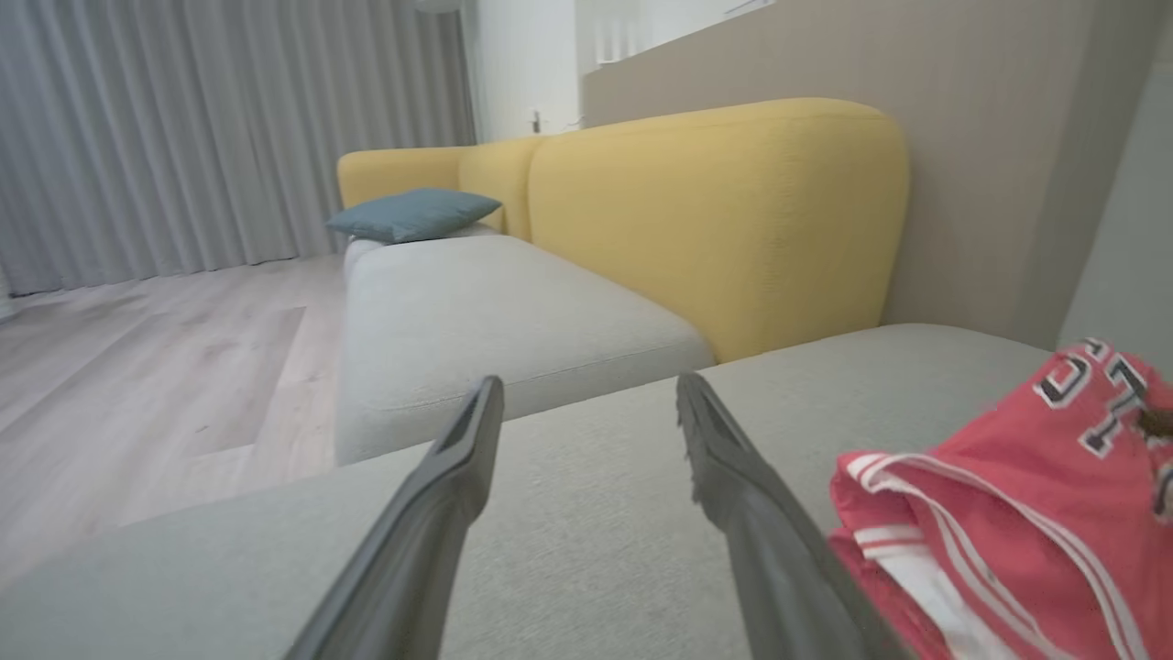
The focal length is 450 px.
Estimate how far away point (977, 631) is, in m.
0.197
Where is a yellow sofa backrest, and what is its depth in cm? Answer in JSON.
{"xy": [724, 221], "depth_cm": 70.3}
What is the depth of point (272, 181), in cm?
296.8
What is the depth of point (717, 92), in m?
1.073
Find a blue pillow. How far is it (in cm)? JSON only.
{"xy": [411, 214], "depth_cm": 154.5}
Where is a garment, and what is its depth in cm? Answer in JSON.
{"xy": [1007, 513], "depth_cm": 21.5}
